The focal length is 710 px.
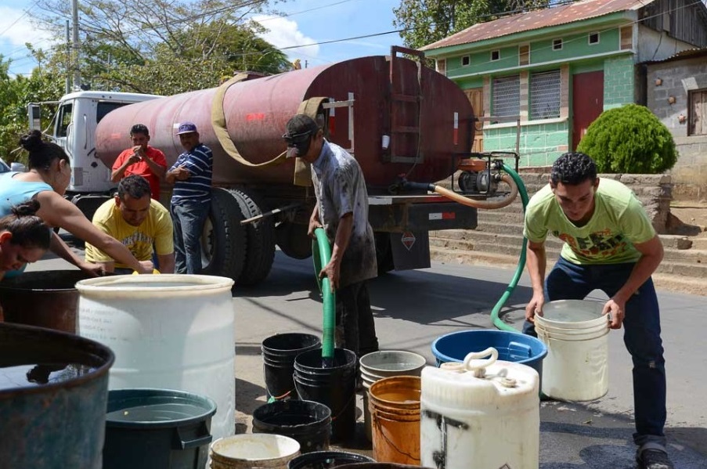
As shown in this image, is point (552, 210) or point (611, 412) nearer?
point (552, 210)

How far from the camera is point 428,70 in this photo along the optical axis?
8.28 meters

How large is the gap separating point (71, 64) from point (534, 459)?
25.8m

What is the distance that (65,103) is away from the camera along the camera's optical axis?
12352 mm

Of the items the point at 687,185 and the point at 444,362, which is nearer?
the point at 444,362

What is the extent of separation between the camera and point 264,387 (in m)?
4.93

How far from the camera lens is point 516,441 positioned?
2.68 m

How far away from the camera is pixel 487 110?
20.2m

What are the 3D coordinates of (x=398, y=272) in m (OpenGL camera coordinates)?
(0.64, -0.55, -10.22)

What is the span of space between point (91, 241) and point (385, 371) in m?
1.70

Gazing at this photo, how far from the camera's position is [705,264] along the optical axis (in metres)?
9.38

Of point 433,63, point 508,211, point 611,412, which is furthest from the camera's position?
point 433,63

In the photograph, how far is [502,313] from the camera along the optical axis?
7.38 metres

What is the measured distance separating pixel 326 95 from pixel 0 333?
5443 millimetres

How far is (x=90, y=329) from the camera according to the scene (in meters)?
3.03

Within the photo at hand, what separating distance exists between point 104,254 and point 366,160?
3787mm

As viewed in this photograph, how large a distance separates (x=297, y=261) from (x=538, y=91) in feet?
34.6

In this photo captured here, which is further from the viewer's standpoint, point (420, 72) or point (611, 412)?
point (420, 72)

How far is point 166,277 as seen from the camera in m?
3.51

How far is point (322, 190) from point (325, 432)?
1.89 m

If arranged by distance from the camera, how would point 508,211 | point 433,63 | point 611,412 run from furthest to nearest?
point 433,63, point 508,211, point 611,412

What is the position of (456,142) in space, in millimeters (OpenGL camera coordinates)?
(1273, 1137, -8789)

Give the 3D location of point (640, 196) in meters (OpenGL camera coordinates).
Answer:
(4.39, 0.57, -10.82)
